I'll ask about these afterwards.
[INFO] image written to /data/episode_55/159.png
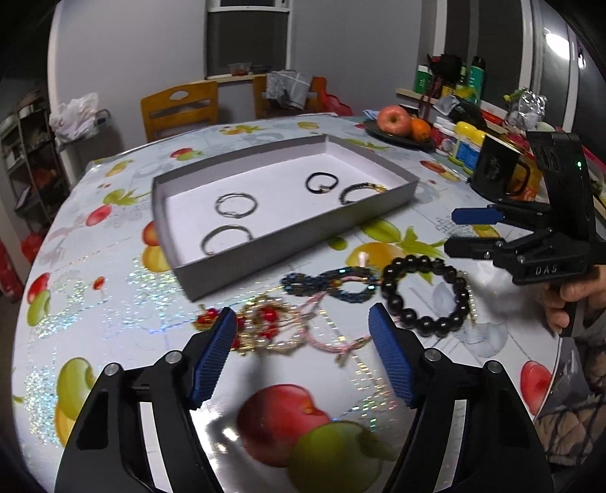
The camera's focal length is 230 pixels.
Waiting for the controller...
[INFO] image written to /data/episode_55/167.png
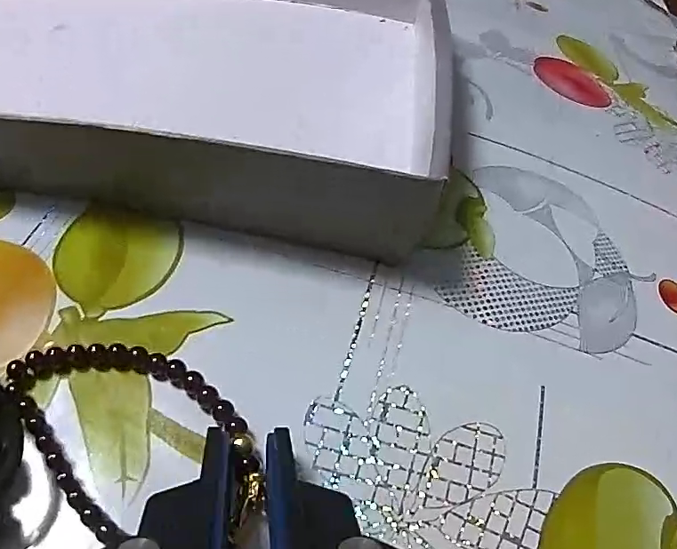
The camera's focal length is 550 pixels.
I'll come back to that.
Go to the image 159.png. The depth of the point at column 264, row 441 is 9.8 centimetres.
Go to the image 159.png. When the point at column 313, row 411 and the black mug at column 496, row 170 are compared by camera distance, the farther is the black mug at column 496, row 170.
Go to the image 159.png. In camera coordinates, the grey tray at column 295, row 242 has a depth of 19.6 centimetres.
